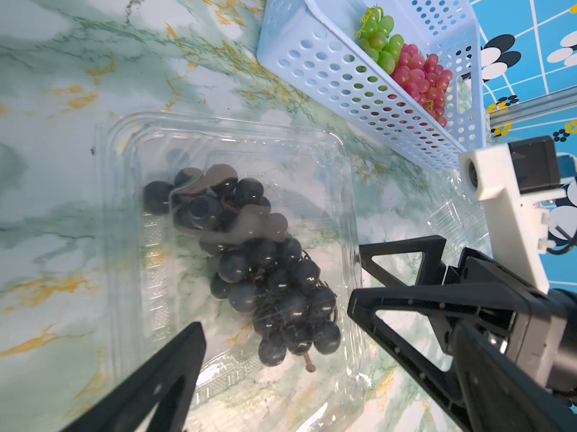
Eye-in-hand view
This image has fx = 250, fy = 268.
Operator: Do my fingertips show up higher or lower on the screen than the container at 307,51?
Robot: Lower
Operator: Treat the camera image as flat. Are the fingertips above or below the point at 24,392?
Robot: Above
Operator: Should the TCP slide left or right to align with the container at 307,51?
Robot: Left
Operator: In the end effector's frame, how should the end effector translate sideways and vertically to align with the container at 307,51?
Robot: Left: 0.012 metres, up: 0.091 metres
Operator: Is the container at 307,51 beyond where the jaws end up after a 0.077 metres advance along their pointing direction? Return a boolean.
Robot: True
